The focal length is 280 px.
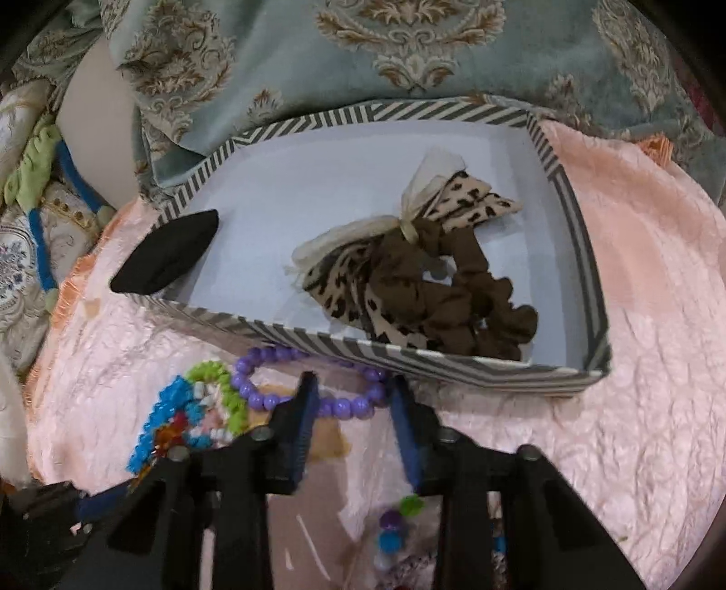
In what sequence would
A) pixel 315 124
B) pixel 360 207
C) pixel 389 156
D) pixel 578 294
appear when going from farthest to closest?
pixel 315 124 → pixel 389 156 → pixel 360 207 → pixel 578 294

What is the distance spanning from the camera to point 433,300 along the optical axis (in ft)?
0.366

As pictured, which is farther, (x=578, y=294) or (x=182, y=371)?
(x=182, y=371)

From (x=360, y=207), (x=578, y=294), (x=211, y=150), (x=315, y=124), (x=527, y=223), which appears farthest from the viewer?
(x=211, y=150)

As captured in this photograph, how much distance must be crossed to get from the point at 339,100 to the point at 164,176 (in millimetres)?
304

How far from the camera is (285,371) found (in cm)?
13.8

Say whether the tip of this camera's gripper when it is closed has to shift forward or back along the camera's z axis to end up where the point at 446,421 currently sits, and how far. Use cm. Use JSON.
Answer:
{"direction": "back", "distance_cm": 2.5}

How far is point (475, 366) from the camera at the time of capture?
8.3 cm

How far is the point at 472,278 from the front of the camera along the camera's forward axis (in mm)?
112

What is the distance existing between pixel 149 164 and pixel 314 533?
527mm

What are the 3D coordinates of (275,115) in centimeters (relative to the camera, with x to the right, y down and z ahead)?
(-8.5, -21.8, 24.7)

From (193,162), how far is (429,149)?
335mm

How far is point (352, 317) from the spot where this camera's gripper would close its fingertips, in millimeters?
33

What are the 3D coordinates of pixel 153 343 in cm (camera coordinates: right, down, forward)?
(-15.4, 2.6, 17.5)

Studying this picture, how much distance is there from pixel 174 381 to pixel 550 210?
0.252m

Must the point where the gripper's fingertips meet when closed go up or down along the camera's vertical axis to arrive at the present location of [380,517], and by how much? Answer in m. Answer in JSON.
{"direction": "down", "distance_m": 0.046}

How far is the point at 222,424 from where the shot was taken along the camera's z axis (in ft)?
0.421

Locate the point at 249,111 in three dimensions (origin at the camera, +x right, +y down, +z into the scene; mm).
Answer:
(-116, -228, 244)

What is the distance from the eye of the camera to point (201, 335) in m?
0.163

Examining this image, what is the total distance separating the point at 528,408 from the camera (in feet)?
0.311

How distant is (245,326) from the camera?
0.119 m

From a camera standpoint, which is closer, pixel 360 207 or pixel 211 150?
pixel 360 207

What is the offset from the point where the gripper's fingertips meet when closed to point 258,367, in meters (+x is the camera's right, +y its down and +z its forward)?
(-0.051, -0.005, 0.015)

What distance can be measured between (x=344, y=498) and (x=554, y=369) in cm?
9.4

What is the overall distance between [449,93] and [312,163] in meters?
0.155

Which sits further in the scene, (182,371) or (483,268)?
(182,371)

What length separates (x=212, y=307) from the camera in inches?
6.97
